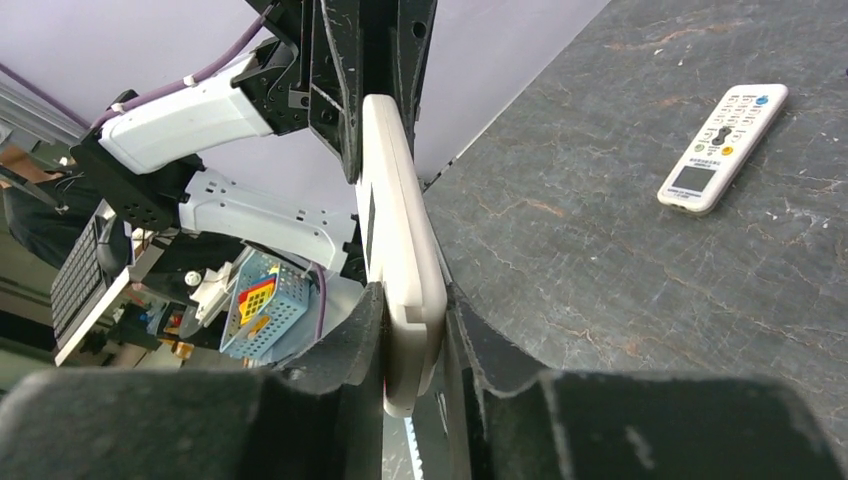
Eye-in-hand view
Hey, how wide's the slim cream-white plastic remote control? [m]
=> about 0.050 metres
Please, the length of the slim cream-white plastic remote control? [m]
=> about 0.134 metres
